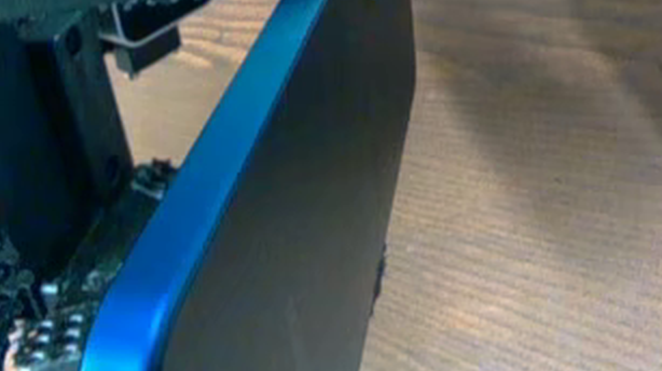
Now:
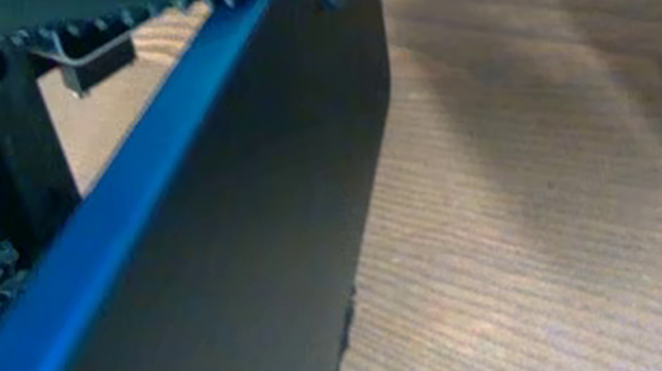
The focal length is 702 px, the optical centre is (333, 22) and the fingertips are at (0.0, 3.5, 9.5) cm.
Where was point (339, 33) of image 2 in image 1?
[381, 20]
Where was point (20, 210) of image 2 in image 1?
[88, 173]
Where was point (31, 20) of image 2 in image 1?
out of view
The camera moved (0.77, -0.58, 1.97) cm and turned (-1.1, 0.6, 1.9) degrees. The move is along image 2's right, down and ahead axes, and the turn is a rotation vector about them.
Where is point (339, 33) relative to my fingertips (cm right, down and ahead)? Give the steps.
Match in image 1: (381, 20)
Lens distortion: small
With the camera's turn undone = (381, 20) rotated by (1.1, -0.6, -1.9) degrees = (373, 5)
Disparity in x = 373 - 339 = 34 px
Pixels from centre = 373 - 333 = 40 px
Depth = (focal length * move right - pixels from centre * move ahead) / disparity = (702 * 0.77 - 40 * 1.97) / 34 = (540.54 - 78.8) / 34 = 461.74 / 34 = 13.6 cm
Right of the camera = (x - centre x) * depth / focal length = (339 - 333) * 13.6 / 702 = 0.1 cm
Down from the camera = (y - centre y) * depth / focal length = (33 - 22) * 13.6 / 702 = 0.2 cm
From the fingertips = (right, down, depth) - fingertips = (0.1, 0.2, 13.6) - (0.0, 3.5, 9.5) = (0.1, -3.3, 4.1) cm
Between the fingers? no
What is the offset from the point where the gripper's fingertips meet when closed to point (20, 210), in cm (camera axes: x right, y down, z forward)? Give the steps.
Match in image 1: (88, 173)
Lens distortion: small
With the camera's turn undone = (88, 173) rotated by (1.1, -0.6, -1.9) degrees = (86, 168)
Disparity in x = 86 - 20 = 66 px
Pixels from centre = 86 - 333 = -247 px
Depth = (focal length * move right - pixels from centre * move ahead) / disparity = (702 * 0.77 - (-247) * 1.97) / 66 = (540.54 - (-486.59)) / 66 = 1027.13 / 66 = 15.6 cm
Right of the camera = (x - centre x) * depth / focal length = (20 - 333) * 15.6 / 702 = -7.0 cm
Down from the camera = (y - centre y) * depth / focal length = (210 - 22) * 15.6 / 702 = 4.2 cm
From the fingertips = (right, down, depth) - fingertips = (-7.0, 4.2, 15.6) - (0.0, 3.5, 9.5) = (-7.0, 0.7, 6.1) cm
Between the fingers? no
